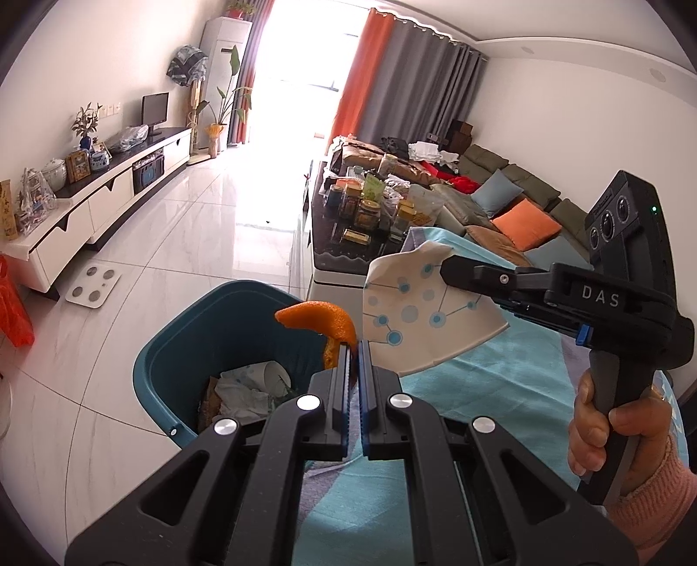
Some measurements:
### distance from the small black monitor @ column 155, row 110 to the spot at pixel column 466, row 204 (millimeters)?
2763 millimeters

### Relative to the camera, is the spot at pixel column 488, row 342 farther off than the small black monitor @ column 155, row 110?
no

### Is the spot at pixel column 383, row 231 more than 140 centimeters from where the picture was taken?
no

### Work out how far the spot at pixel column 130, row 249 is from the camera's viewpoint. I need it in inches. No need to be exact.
44 inches

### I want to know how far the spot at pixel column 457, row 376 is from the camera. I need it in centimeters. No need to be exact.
22 centimeters

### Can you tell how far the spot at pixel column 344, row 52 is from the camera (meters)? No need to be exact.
2.47 meters

